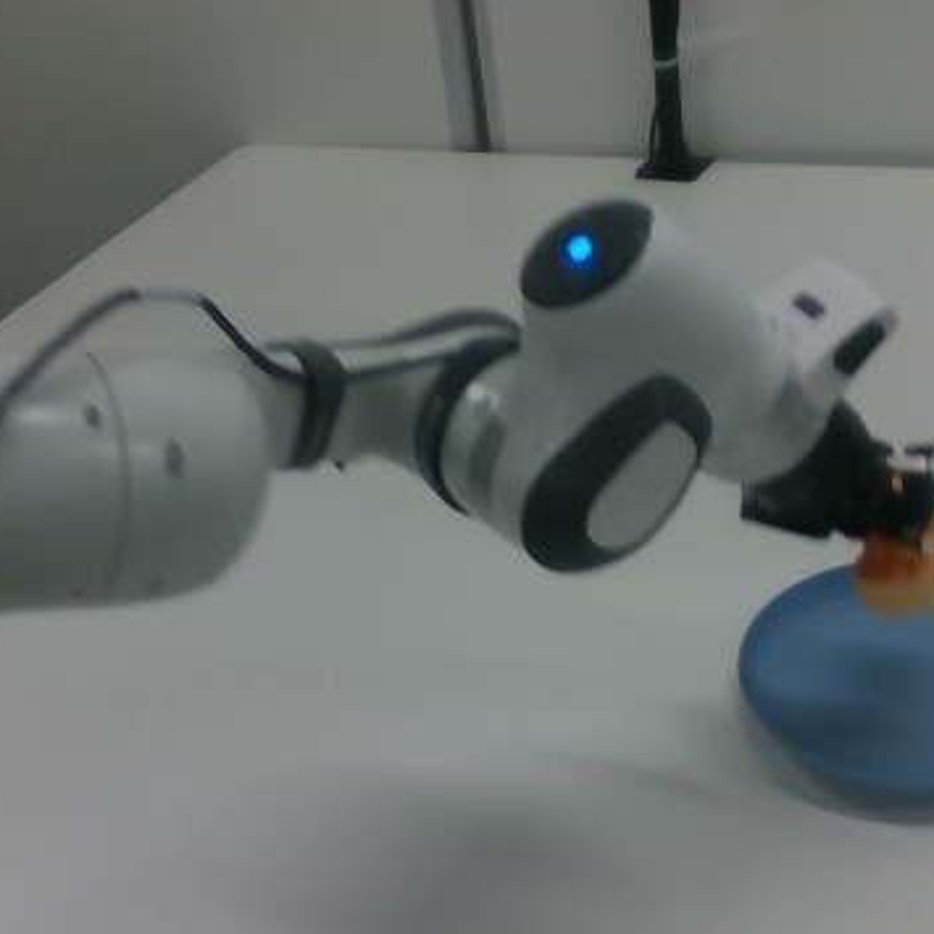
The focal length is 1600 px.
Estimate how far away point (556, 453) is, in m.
0.753
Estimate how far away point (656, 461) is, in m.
0.760
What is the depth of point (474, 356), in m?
0.819
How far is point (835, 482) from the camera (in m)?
0.870
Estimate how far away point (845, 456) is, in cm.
86.7
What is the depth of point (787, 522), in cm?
96.4
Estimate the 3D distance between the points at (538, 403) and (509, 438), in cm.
2.4
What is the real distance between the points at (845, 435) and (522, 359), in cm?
20.8
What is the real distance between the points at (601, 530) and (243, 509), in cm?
19.4
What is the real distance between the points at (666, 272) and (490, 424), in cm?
11.4
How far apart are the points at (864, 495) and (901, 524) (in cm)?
5.1
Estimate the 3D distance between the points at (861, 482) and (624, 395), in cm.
21.3
